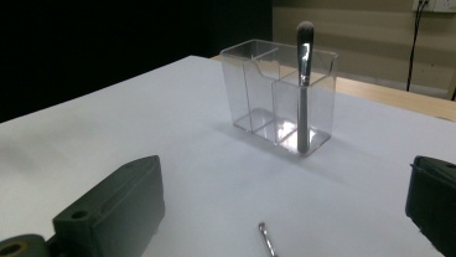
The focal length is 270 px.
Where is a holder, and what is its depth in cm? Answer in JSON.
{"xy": [258, 61], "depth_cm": 30.6}
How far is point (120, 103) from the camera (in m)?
0.466
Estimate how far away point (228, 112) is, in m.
0.403
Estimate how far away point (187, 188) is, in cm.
27.9
